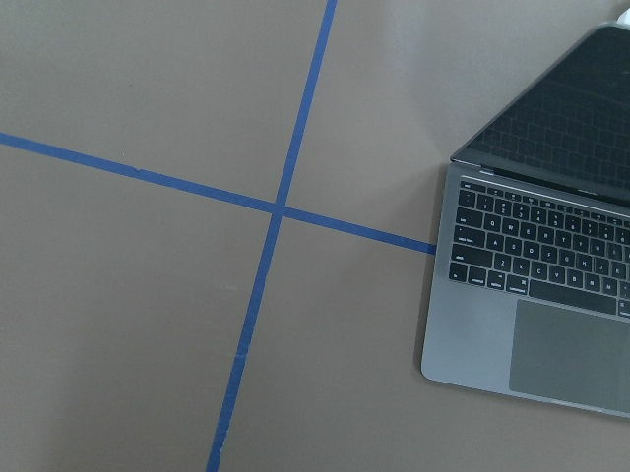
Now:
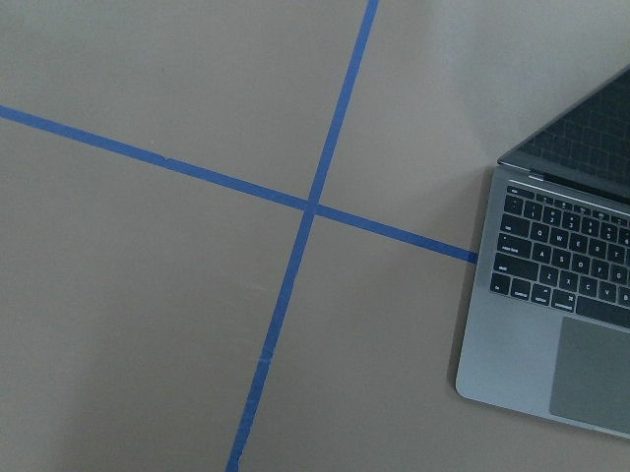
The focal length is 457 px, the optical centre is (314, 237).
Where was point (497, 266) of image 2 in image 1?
[454, 256]
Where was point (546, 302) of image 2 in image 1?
[501, 287]
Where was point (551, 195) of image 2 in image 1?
[501, 187]
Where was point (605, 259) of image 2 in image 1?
[554, 244]
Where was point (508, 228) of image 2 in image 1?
[463, 220]
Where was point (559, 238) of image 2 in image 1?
[510, 227]
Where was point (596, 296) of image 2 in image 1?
[546, 279]
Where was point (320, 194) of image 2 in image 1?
[286, 196]
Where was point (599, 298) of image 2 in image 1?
[550, 281]
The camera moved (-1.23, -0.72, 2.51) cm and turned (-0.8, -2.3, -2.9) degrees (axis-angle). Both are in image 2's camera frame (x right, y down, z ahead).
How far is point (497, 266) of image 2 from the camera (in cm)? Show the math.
In image 1: (454, 256)
Lens distortion: small
Without the rotation = (454, 256) rotated by (0.8, 2.3, 2.9) degrees = (473, 257)
Disparity in x = 473 - 497 = -24 px
Pixels from centre = 473 - 314 = 159 px
Depth = (focal length * move right - pixels from centre * move ahead) / disparity = (457 * (-1.23) - 159 * 2.51) / (-24) = (-562.11 - 399.09) / (-24) = -961.2 / (-24) = 40.1 cm
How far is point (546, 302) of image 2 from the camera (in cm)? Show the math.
In image 1: (501, 287)
Lens distortion: small
Without the rotation = (501, 287) rotated by (0.8, 2.3, 2.9) degrees = (520, 291)
Disparity in x = 520 - 546 = -26 px
Pixels from centre = 520 - 314 = 206 px
Depth = (focal length * move right - pixels from centre * move ahead) / disparity = (457 * (-1.23) - 206 * 2.51) / (-26) = (-562.11 - 517.06) / (-26) = -1079.17 / (-26) = 41.5 cm
